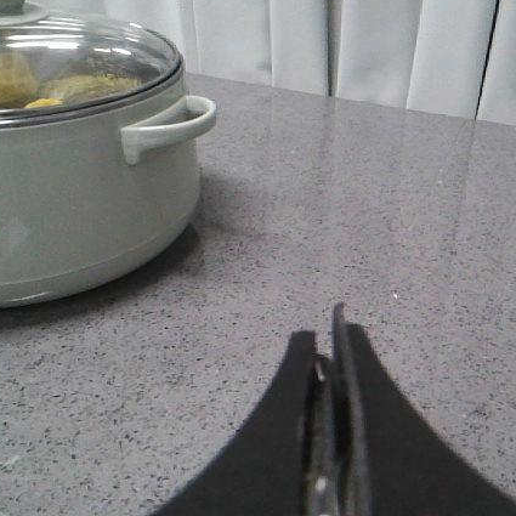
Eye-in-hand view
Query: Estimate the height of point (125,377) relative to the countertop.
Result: about 0.0 cm
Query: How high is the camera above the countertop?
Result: about 25.9 cm
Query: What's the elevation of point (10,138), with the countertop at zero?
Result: about 12.7 cm
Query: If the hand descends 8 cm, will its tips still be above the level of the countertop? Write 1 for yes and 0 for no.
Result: 1
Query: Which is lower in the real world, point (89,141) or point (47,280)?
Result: point (47,280)
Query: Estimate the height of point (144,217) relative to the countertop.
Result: about 5.6 cm
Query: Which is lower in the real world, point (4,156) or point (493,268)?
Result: point (493,268)
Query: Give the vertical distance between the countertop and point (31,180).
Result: about 10.1 cm
